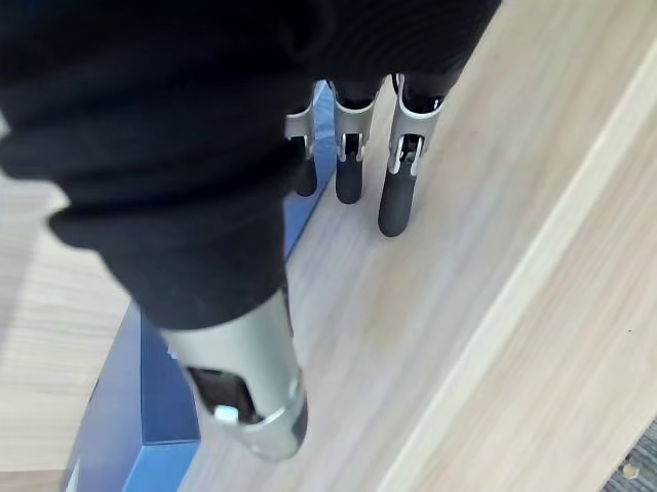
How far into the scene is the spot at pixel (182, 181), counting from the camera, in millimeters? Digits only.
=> 49
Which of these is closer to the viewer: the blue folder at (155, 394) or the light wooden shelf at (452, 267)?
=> light wooden shelf
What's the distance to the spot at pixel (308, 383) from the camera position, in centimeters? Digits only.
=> 15.7
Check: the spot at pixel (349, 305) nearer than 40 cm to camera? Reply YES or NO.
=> YES
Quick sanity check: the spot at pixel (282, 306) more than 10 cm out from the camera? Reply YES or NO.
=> NO
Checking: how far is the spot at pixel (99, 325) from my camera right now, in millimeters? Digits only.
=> 358
